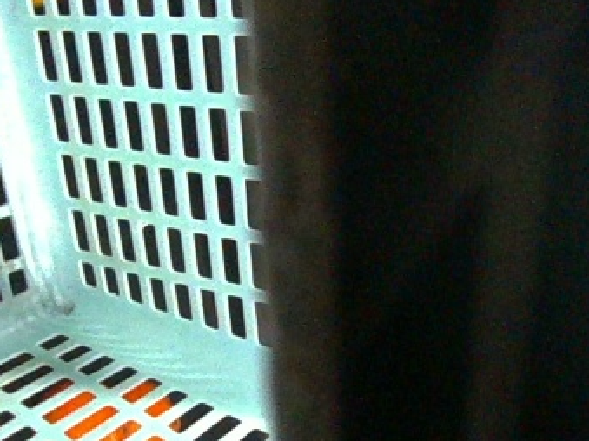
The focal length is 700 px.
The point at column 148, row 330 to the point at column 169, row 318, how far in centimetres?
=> The distance is about 1.2 cm.
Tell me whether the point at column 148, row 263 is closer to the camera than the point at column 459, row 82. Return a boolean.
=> false
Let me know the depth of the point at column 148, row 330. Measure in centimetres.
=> It's about 33.4 cm away.
